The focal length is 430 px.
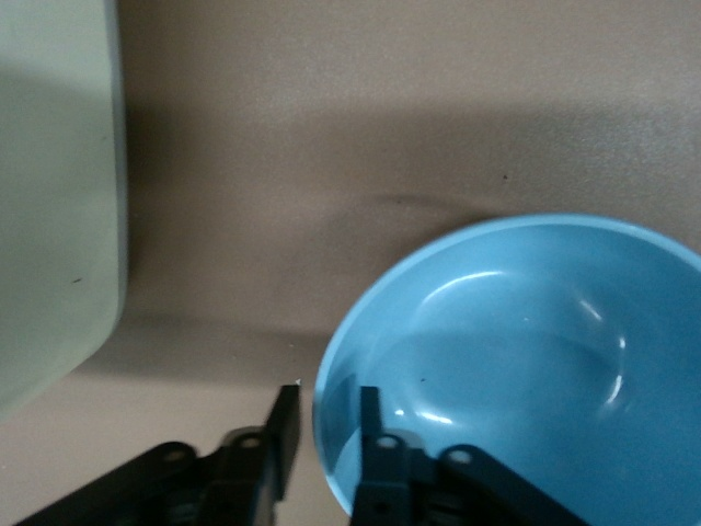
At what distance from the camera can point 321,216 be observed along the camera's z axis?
164 mm

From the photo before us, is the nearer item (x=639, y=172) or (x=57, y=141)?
(x=57, y=141)

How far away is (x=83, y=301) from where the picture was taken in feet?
0.439

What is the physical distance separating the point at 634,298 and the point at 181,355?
0.583 ft

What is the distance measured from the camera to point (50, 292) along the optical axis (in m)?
0.117

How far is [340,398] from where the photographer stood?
0.142m

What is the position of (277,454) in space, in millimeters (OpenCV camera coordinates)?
(-24, 58, 131)

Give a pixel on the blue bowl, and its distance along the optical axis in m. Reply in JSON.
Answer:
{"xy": [526, 363], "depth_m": 0.158}

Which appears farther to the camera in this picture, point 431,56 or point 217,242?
point 217,242

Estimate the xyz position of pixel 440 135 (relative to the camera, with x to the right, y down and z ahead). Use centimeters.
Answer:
(3.1, -4.8, 15.3)

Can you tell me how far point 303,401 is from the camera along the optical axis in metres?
0.190

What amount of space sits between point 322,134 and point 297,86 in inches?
0.74

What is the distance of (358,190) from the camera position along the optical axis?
0.527 ft

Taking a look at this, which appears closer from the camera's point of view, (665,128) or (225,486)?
(225,486)

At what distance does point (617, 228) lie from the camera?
12.3 centimetres

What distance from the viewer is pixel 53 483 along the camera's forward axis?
0.698ft

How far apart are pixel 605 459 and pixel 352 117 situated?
15.2 cm

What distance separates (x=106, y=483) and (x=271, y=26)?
146mm
